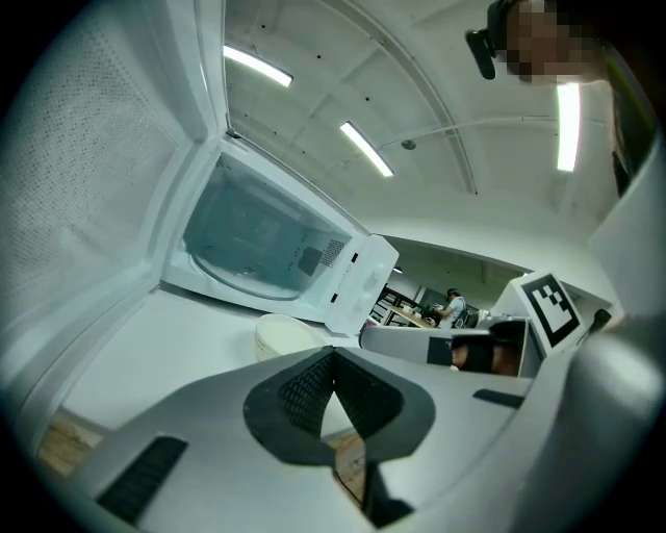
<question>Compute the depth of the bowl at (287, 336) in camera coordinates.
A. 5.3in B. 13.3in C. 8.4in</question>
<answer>C.</answer>
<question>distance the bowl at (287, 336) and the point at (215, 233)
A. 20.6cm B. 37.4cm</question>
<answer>B.</answer>
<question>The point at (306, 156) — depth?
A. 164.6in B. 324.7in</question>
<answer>A.</answer>
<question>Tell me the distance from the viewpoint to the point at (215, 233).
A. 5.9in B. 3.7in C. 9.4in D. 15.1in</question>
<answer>D.</answer>
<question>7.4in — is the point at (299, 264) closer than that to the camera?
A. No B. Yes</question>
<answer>A.</answer>
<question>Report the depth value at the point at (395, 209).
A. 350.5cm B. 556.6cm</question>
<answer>A.</answer>
